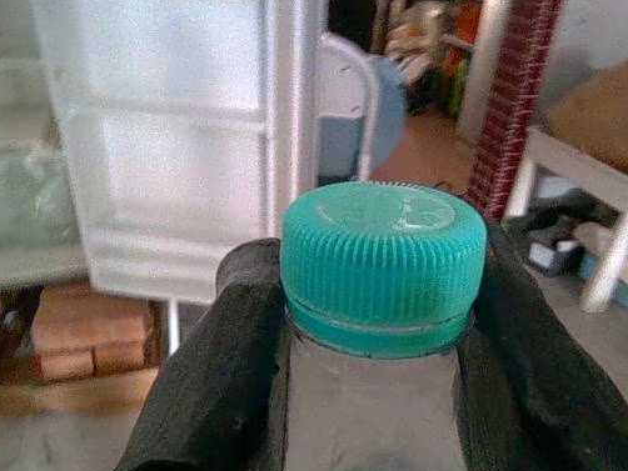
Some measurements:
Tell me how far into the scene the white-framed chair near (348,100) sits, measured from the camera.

Depth: 35.2 in.

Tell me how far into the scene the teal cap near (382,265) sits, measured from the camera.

Depth: 2.5 in.

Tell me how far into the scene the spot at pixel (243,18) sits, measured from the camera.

Depth: 27.3 in.

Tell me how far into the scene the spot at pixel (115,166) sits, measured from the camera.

Depth: 33.4 in.

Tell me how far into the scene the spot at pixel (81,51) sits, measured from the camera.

Depth: 29.2 in.

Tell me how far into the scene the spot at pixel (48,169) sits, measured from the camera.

Depth: 38.4 in.

